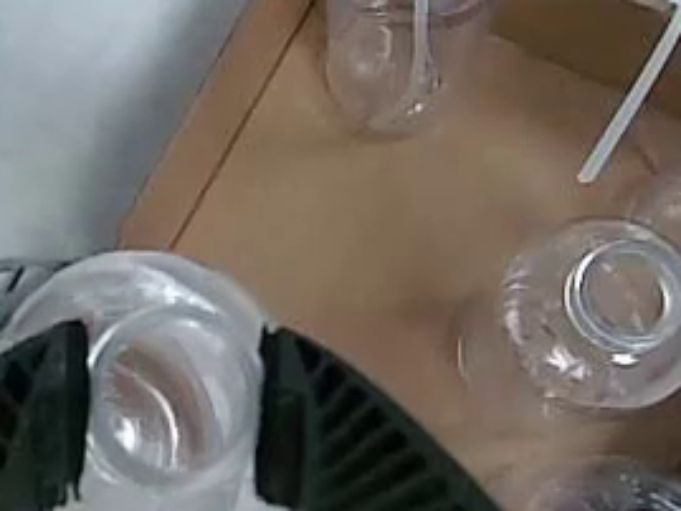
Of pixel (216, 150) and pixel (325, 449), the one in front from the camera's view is pixel (325, 449).
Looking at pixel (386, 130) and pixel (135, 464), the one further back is pixel (386, 130).
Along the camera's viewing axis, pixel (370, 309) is 36.1 centimeters out.
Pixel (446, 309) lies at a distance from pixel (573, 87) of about 8.2 centimeters.
